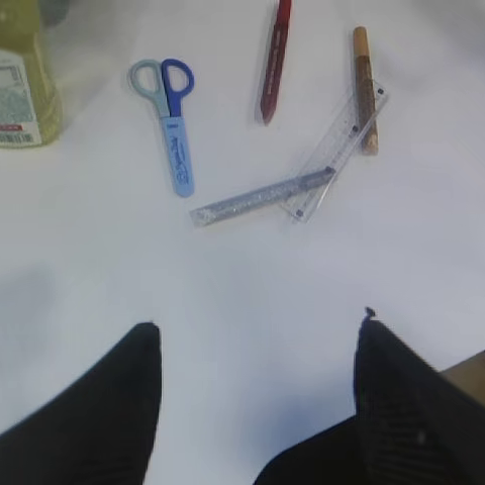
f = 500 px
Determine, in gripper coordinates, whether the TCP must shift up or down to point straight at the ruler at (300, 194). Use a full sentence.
In gripper coordinates, the vertical direction toward the ruler at (300, 194) is down.
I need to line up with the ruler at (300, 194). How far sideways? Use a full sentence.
Relative to the jaws, the side-to-side position of the ruler at (300, 194) is 3.9 cm right.
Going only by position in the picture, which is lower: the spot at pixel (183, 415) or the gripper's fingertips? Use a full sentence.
The spot at pixel (183, 415) is lower in the picture.
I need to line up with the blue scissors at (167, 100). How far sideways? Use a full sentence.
Relative to the jaws, the side-to-side position of the blue scissors at (167, 100) is 7.5 cm left.
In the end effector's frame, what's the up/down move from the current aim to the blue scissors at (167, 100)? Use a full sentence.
In the end effector frame, the vertical misalignment between the approach axis and the blue scissors at (167, 100) is 2.0 cm up.
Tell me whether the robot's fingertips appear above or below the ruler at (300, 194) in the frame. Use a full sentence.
The robot's fingertips appear below the ruler at (300, 194) in the frame.
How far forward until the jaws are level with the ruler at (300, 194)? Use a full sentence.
The gripper's remaining advance to be level with the ruler at (300, 194) is 30.7 cm.
